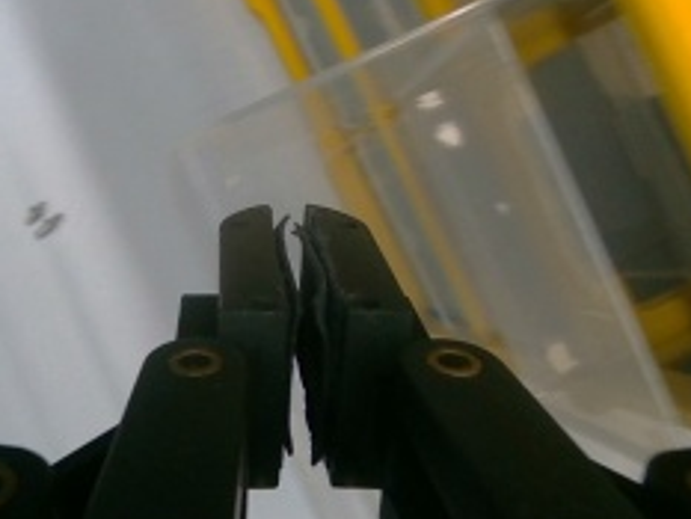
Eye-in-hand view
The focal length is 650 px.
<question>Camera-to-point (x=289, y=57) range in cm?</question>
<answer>~40.6 centimetres</answer>
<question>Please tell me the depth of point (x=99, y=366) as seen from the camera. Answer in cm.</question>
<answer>~40.3 centimetres</answer>
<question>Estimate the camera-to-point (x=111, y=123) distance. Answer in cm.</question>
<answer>~40.3 centimetres</answer>
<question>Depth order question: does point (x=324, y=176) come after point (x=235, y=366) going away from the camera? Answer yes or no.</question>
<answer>yes</answer>
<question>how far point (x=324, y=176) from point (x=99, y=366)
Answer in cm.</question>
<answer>~19.2 centimetres</answer>
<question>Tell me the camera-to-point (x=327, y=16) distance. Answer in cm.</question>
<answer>~33.4 centimetres</answer>
